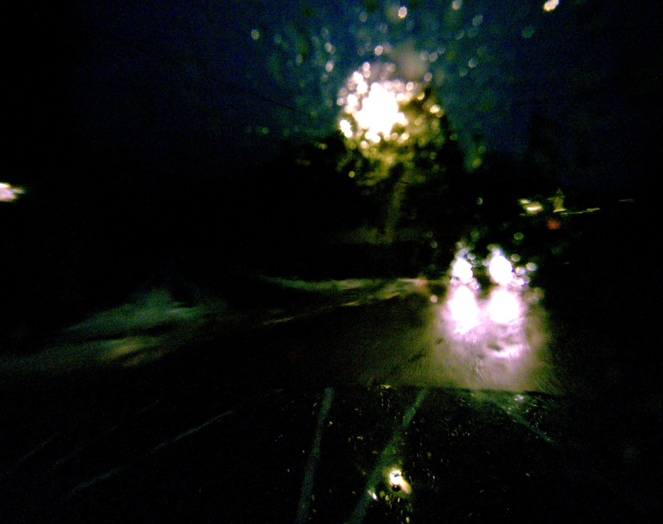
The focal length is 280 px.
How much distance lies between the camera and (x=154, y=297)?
9.37 metres

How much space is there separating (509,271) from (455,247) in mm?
6166

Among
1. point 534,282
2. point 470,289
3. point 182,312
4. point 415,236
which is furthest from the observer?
point 415,236

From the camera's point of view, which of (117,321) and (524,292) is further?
(524,292)

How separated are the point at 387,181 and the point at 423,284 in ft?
13.7

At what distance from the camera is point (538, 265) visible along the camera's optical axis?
1682 cm

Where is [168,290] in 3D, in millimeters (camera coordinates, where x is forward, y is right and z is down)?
(11345, -6456, 1121)

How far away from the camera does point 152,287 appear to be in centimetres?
1174

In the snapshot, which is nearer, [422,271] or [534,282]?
[534,282]

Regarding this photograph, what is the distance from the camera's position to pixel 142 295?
30.8 feet

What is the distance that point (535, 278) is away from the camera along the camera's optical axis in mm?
12079

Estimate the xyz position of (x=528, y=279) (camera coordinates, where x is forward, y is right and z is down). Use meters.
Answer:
(11.73, 8.08, 0.69)

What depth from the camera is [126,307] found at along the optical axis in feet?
25.4

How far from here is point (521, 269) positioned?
10733 millimetres

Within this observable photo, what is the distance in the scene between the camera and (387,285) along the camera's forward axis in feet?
34.9

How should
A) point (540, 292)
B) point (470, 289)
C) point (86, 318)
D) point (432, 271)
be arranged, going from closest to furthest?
point (86, 318), point (540, 292), point (470, 289), point (432, 271)

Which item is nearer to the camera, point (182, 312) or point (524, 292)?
point (182, 312)

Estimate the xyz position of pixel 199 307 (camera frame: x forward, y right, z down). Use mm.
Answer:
(8367, -3837, 1305)

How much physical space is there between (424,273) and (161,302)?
1127 cm

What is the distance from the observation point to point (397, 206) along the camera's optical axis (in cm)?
1261

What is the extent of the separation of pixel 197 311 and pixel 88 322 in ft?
7.68

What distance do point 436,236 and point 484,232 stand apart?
94.4ft

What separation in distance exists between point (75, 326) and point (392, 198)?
10947 millimetres
